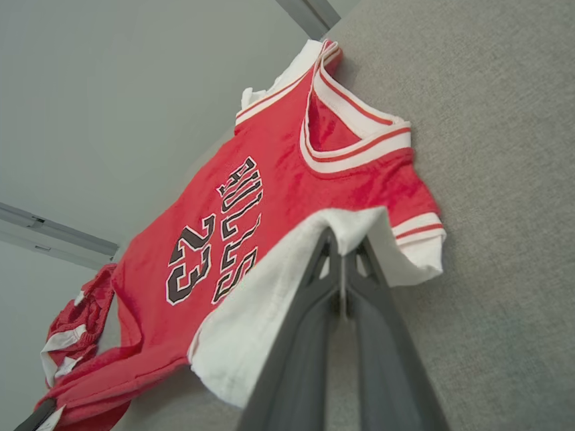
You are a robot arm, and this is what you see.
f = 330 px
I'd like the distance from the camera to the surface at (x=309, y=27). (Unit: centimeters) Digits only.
68.8
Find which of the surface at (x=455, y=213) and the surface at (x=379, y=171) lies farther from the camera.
surface at (x=379, y=171)
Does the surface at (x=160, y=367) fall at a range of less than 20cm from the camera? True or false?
false
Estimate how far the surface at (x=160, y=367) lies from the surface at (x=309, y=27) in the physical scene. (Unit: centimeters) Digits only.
67.3
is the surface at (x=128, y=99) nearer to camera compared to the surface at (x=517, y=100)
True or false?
false
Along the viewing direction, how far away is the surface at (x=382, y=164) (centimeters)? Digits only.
21.1
